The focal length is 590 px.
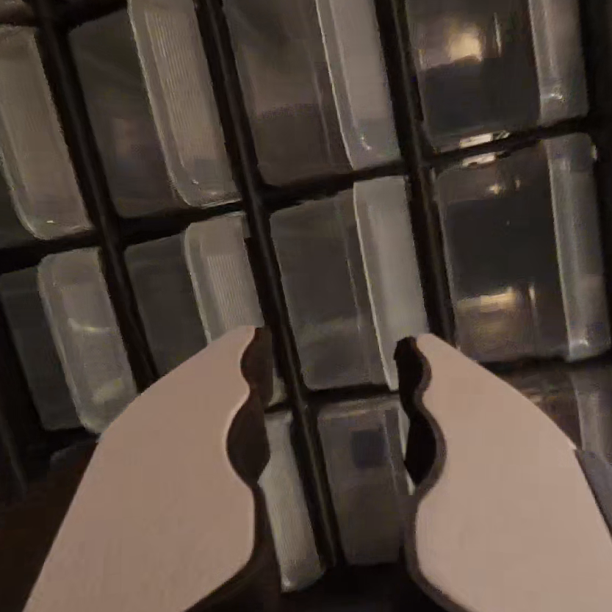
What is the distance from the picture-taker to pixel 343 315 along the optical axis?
0.574ft

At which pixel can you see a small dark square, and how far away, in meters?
[368,447], 0.176 meters

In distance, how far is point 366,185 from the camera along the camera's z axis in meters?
0.16

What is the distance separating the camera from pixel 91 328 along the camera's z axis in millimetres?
183

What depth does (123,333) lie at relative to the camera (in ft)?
0.61

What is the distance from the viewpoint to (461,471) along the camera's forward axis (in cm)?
8.4

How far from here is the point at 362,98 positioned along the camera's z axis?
0.16 metres

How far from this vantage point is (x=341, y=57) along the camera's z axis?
6.07 inches

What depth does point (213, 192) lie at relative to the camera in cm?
17.2
